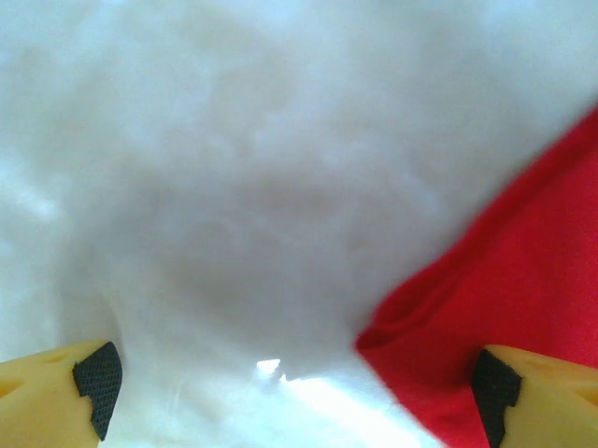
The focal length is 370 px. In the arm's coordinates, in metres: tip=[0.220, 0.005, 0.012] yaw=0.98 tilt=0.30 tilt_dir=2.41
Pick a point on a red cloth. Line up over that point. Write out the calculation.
Red cloth: pixel (516, 285)
Where the gripper would land: (295, 353)
Offset right in the image ~ 0.055 m
Offset up in the image ~ 0.020 m
Image right, in the arm's axes = (cos(yaw), sin(yaw)) = (cos(0.98), sin(0.98)) = (0.557, 0.830)
Image up, in the arm's axes = (-sin(yaw), cos(yaw)) = (-0.830, 0.557)
Move = offset right * image right + offset up * image up = 0.055 * (0.557, 0.830) + 0.020 * (-0.830, 0.557) = (0.014, 0.057) m
New position = tip + move = (0.220, 0.005) + (0.014, 0.057) = (0.234, 0.062) m
Distance to move = sqrt(0.014**2 + 0.057**2) = 0.059 m
Lined up already (within 0.02 m)? 0.059 >= 0.02, so no
